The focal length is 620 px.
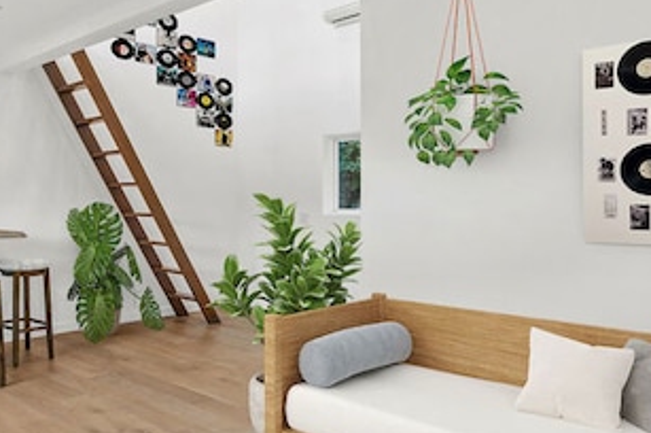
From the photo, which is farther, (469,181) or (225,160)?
(225,160)

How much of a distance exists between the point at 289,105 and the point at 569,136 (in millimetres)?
4125

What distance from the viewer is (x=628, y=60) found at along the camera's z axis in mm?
2564

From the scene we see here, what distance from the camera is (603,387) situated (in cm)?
212

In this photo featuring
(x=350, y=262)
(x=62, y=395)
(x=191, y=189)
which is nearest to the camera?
(x=350, y=262)

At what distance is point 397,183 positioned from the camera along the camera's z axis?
10.6 feet

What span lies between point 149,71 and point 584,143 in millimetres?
4538

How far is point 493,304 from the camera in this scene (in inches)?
116

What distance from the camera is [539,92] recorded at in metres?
2.80

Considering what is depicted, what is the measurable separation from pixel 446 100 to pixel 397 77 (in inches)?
22.6

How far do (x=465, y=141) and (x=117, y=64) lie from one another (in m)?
4.14

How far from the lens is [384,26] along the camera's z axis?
3.25m

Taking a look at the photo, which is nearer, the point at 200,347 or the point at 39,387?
the point at 39,387

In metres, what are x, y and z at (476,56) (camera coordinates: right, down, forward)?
(0.67, -0.73, 2.96)

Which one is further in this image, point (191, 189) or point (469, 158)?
point (191, 189)

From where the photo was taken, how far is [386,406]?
218 centimetres

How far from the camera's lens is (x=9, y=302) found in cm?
495

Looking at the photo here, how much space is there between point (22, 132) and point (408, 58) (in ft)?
11.9

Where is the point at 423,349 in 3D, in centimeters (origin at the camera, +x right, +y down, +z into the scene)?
(41, 58, 282)

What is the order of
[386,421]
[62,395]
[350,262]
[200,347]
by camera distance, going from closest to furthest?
[386,421] < [350,262] < [62,395] < [200,347]

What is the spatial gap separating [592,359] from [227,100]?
210 inches

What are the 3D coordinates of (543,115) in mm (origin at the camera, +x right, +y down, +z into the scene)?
(904, -427, 2791)

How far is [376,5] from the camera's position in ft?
10.8
